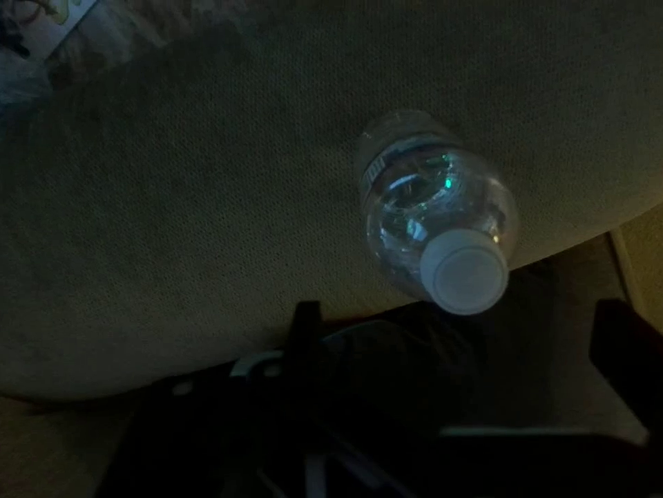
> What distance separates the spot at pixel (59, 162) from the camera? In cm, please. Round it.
About 38 centimetres from the camera.
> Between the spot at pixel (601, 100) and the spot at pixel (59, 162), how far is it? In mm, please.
Roughly 384 millimetres in a straight line.
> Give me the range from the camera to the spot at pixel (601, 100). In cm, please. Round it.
33 centimetres or so.
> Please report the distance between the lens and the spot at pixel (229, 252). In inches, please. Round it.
Estimated at 15 inches.
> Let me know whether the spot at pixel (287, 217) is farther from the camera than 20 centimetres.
yes
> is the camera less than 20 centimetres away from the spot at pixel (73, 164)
no
